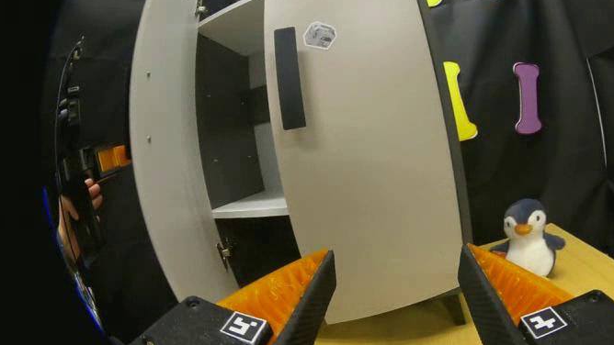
(1) Please tell me the depth of the spot at column 518, row 337 as seen from the camera.
A. 5.2 centimeters B. 3.3 centimeters C. 2.1 centimeters
Solution: A.
(2) Which one's further back, the spot at column 365, row 155 or the spot at column 289, row 274?
A. the spot at column 289, row 274 B. the spot at column 365, row 155
Solution: B.
(3) What is the Euclidean distance between the spot at column 498, row 237 and the spot at column 365, row 155?
A. 141.3 centimeters B. 78.8 centimeters C. 24.5 centimeters D. 43.9 centimeters
Solution: B.
(4) Depth to the spot at column 162, row 207, please.
A. 48.6 centimeters B. 104.3 centimeters
Solution: A.
(5) Compute the depth of the spot at column 498, row 237 in camera coordinates.
A. 162.1 centimeters B. 77.7 centimeters
Solution: B.
(6) Say which is more distant from the camera: the spot at column 484, row 222 or the spot at column 299, row 214.
A. the spot at column 484, row 222 B. the spot at column 299, row 214
Solution: A.
(7) Distance between the spot at column 299, row 214 and the spot at column 162, row 207 please
A. 32.6 centimeters B. 19.0 centimeters C. 11.0 centimeters
Solution: A.
